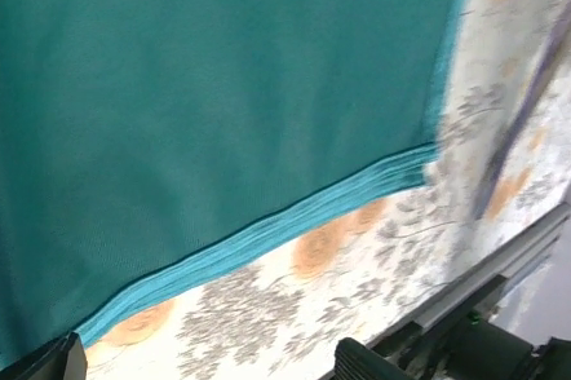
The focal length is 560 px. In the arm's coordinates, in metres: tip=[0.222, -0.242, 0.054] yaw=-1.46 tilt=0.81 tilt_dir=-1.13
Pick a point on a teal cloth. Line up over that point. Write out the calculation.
Teal cloth: at (181, 102)
Going straight down, the gripper lands at: (113, 278)
Error right in the image ≈ 0.028 m
Error up in the image ≈ 0.048 m
Image right, in the arm's axes = (cos(yaw), sin(yaw)) = (cos(-1.46), sin(-1.46)) = (0.111, -0.994)
Image up, in the arm's axes = (-sin(yaw), cos(yaw)) = (0.994, 0.111)
Move = error right × image right + error up × image up = 0.028 × (0.111, -0.994) + 0.048 × (0.994, 0.111) = (0.051, -0.023) m
New position = tip + move = (0.222, -0.242) + (0.051, -0.023) = (0.273, -0.265) m
Distance to move = √(0.051² + (-0.023)²) = 0.056 m
Already lined up (within 0.02 m)? 0.056 ≥ 0.02, so no
